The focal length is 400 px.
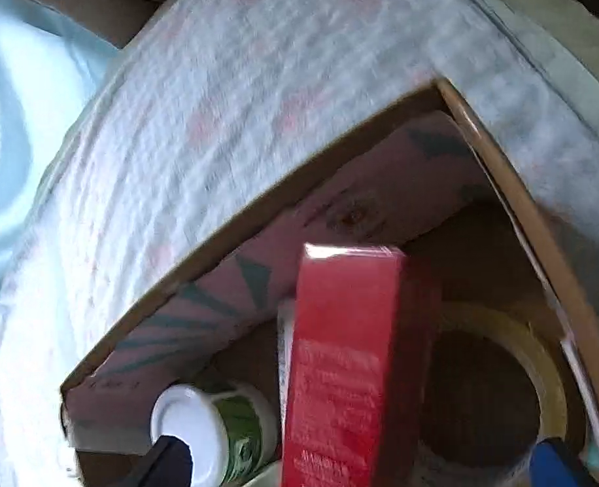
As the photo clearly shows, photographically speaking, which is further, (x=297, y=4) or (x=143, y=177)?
(x=143, y=177)

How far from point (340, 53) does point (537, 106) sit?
0.479 ft

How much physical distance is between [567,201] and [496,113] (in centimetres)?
6.3

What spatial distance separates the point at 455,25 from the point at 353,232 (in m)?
0.16

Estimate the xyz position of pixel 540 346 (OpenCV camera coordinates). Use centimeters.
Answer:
(8.9, 3.5, 12.5)

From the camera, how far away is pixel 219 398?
0.719ft

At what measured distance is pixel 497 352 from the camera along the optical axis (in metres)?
0.17

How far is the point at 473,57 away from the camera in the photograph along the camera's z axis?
0.667 ft

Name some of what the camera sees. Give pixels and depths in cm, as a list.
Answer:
- red carton [351,377]: 12.5 cm
- white-lidded tub [207,435]: 20.6 cm
- open cardboard box [494,166]: 9.4 cm
- tape roll [494,404]: 16.2 cm

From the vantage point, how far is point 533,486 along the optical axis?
0.08 meters

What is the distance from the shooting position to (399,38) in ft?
0.78

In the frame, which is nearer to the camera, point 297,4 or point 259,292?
point 259,292

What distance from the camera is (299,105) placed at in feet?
0.92

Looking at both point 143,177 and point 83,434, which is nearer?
point 83,434

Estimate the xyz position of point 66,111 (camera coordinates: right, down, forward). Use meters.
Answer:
(-0.567, -0.345, 0.817)

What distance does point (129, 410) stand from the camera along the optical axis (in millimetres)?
277

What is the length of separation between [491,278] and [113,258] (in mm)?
379

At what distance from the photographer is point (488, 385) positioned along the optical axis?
0.545 feet
